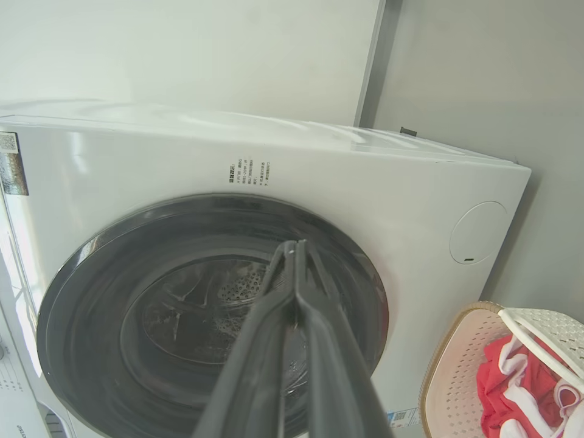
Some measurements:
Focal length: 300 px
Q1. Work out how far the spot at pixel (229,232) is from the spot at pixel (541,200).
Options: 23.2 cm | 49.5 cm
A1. 49.5 cm

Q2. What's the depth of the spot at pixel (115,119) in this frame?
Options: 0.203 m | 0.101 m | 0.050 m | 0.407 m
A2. 0.407 m

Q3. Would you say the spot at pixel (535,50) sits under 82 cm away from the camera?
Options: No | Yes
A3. Yes

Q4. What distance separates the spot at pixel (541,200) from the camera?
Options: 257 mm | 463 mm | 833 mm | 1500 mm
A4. 463 mm

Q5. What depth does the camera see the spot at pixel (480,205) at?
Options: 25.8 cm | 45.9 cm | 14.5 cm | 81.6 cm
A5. 45.9 cm

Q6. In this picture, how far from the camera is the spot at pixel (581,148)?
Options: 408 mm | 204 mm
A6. 408 mm

